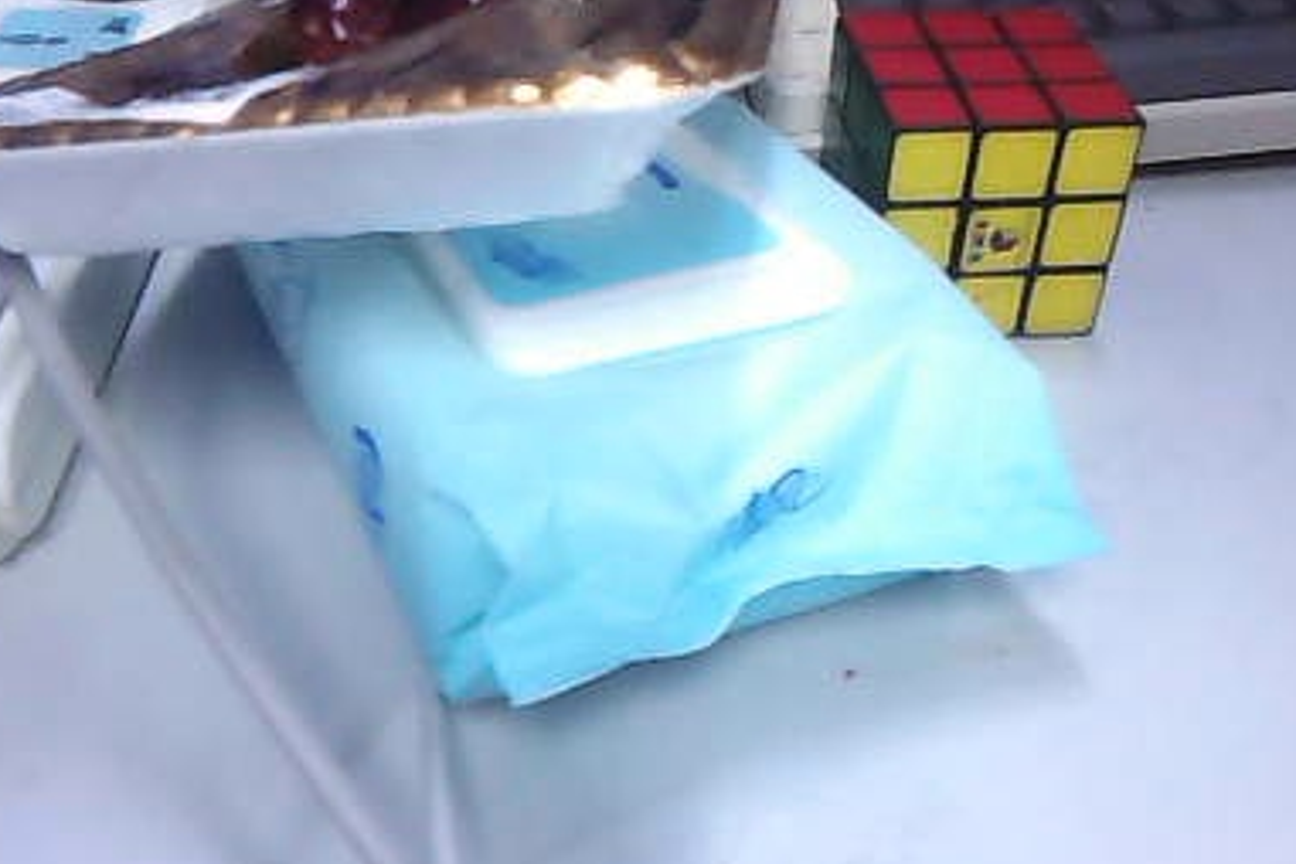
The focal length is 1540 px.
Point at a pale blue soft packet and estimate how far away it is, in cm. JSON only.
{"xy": [583, 522], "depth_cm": 23.7}
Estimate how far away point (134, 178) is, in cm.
21.5
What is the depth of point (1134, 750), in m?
0.260
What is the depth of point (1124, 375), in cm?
34.2
